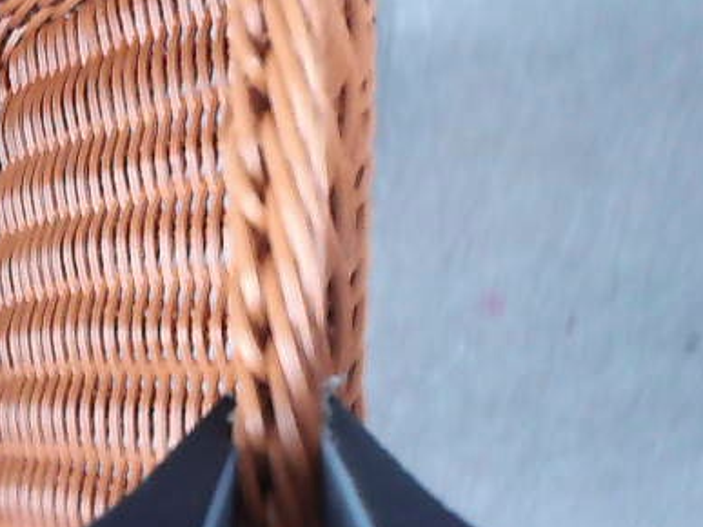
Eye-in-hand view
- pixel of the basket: (59,240)
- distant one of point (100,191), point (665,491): point (665,491)
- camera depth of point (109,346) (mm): 202
